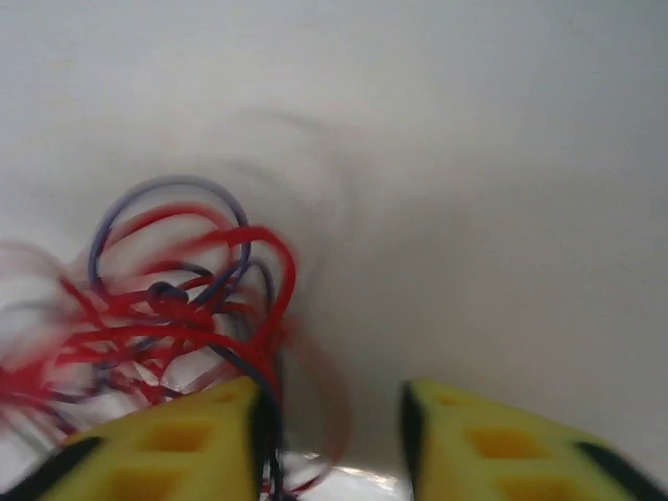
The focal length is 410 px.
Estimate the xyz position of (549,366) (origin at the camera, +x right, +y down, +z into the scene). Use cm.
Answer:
(5.0, 2.7, 9.4)

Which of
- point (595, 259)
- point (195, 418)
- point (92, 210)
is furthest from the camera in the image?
point (92, 210)

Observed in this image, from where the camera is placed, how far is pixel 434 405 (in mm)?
77

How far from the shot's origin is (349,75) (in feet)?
0.328

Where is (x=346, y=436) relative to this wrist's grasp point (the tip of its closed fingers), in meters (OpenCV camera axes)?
(0.002, 0.014, 0.009)

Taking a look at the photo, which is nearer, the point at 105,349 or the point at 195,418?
the point at 195,418

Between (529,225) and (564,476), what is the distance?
2.12 inches

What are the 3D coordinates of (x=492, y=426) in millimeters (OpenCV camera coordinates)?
(28, 31, 71)

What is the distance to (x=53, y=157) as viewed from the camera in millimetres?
115

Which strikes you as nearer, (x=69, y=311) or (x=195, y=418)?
(x=195, y=418)

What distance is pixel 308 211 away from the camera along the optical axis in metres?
0.103

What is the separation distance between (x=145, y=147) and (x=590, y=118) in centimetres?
11.0

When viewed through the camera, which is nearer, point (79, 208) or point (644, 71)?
point (644, 71)

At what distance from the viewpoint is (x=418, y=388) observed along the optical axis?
0.085 meters

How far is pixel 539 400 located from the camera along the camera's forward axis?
0.312ft

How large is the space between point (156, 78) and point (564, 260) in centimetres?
11.2

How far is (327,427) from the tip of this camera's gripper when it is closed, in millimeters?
16

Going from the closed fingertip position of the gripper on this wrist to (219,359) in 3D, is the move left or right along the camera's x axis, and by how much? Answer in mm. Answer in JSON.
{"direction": "left", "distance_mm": 30}

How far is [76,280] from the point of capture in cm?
11.5

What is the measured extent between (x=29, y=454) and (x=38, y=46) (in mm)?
118

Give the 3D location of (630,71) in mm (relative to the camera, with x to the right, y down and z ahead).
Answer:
(66, -39, 89)

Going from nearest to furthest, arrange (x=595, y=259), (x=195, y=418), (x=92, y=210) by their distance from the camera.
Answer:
(x=195, y=418) → (x=595, y=259) → (x=92, y=210)

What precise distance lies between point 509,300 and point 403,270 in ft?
0.083

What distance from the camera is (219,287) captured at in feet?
0.342

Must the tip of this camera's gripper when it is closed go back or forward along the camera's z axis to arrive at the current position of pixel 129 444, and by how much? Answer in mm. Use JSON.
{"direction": "back", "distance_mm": 31}

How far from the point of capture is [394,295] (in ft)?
0.328

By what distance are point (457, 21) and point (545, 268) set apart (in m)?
0.061
